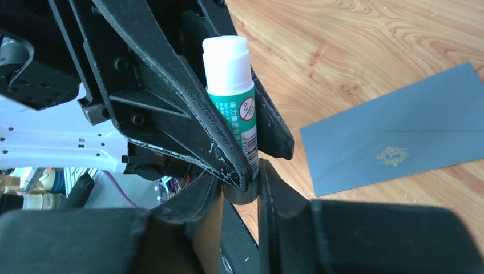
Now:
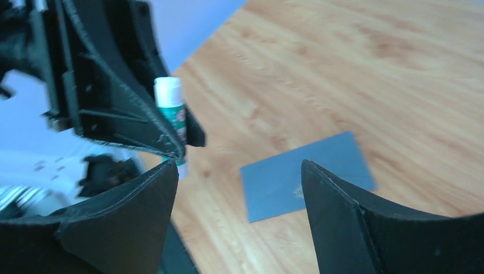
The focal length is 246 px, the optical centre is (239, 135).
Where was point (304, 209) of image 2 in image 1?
[393, 180]
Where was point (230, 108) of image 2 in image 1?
[281, 55]
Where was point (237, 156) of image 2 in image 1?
[294, 115]
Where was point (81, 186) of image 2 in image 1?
[124, 163]
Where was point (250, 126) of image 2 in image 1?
[309, 75]
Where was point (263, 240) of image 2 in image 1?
hidden
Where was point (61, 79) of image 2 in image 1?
moved
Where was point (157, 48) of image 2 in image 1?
moved
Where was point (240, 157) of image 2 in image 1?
[299, 115]
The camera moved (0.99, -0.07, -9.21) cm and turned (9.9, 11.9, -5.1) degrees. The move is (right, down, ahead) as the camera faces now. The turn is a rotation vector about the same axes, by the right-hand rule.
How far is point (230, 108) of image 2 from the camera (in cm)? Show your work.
Same point in image 1: (281, 55)
Lens distortion: small
Corrected for the turn = (281, 55) rotated by (-9.9, -11.9, 5.1) degrees = (234, 102)
Disparity in y = 102 - 108 = -6 px, too small to triangulate
Depth: about 57.5 cm
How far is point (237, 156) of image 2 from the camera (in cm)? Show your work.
Same point in image 1: (294, 115)
Lens distortion: small
Corrected for the turn = (294, 115) rotated by (-9.9, -11.9, 5.1) degrees = (242, 160)
Disparity in x = 242 - 237 = 5 px, too small to triangulate
Depth: about 51.2 cm
